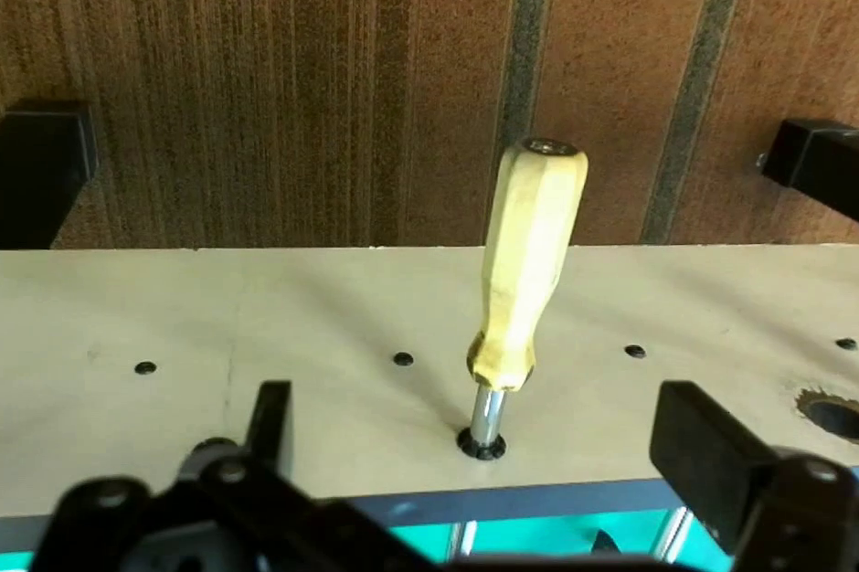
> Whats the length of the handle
Roughly 12.2 centimeters
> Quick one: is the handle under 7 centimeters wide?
Yes
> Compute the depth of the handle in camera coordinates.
Roughly 27.3 centimeters
